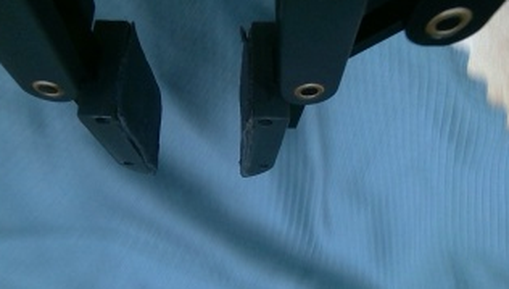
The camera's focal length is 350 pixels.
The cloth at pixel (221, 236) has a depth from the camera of 14.2 cm.
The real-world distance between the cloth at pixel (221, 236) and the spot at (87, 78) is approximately 9.2 cm.
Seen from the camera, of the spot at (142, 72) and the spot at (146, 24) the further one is the spot at (146, 24).
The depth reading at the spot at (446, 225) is 15.7 cm.
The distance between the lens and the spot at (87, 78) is 6.9 cm.
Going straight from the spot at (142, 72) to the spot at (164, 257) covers 8.8 cm.
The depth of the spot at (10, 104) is 11.3 cm.
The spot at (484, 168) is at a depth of 14.6 cm.
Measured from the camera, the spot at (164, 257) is 14.0 cm away.
